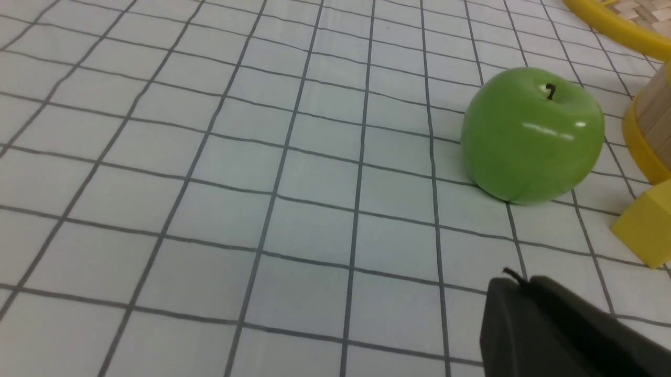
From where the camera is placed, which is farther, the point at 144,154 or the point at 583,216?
the point at 583,216

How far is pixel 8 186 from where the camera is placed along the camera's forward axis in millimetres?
238

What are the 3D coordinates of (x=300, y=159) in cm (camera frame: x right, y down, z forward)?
(-2.3, -2.2, 29.0)

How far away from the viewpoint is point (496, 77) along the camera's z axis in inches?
10.92

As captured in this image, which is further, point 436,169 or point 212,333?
point 436,169

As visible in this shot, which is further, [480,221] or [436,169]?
[436,169]

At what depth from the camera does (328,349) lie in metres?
0.213

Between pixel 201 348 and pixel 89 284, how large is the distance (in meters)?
0.059

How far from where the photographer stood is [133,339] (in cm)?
20.1

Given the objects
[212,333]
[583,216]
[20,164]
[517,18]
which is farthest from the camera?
[517,18]

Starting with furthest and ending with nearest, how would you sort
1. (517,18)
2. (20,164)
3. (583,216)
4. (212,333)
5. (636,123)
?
1. (517,18)
2. (636,123)
3. (583,216)
4. (20,164)
5. (212,333)

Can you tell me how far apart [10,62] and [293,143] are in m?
0.183

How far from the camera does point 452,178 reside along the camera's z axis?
1.003 feet

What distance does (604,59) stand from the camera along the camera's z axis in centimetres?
47.0

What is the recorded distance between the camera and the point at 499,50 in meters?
0.439

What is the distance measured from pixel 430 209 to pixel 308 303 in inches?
3.93

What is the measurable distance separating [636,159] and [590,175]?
0.053m

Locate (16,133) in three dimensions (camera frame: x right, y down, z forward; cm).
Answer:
(-17.7, -3.4, 26.1)

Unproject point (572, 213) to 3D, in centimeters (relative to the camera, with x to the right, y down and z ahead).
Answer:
(15.1, 1.2, 30.6)

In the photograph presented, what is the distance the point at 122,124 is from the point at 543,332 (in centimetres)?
26.1

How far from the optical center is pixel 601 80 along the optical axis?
43.8 cm

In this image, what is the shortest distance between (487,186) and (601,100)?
200 mm

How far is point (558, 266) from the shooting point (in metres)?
0.273
